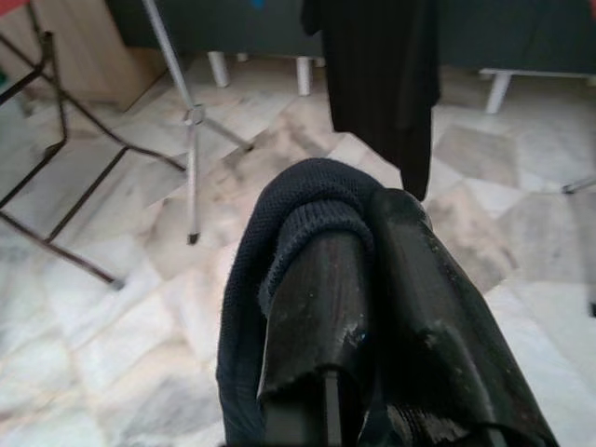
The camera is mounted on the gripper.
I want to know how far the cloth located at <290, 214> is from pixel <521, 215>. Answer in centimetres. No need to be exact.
119 cm
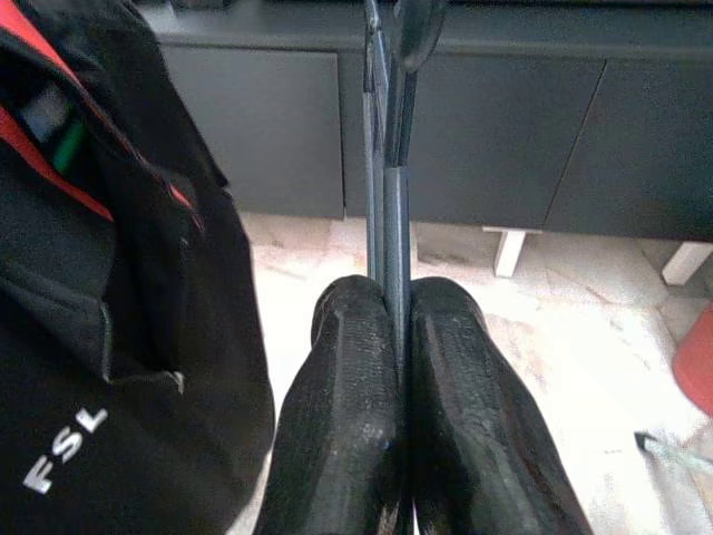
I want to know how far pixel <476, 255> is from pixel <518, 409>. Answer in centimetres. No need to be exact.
104 cm
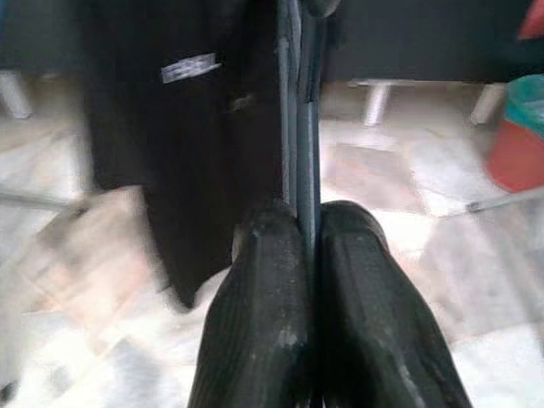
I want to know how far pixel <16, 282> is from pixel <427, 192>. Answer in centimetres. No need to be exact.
103 cm
